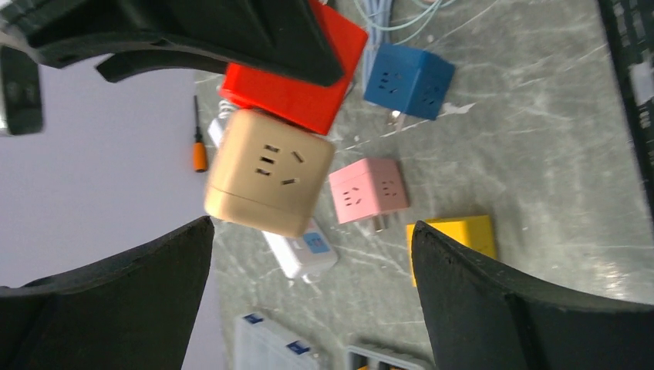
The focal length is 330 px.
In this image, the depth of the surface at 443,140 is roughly 35 cm.
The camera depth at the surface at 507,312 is 7 cm.
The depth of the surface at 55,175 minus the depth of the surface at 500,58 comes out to 26 cm.
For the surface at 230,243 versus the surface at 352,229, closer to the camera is the surface at 352,229.
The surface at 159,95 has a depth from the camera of 72 cm.
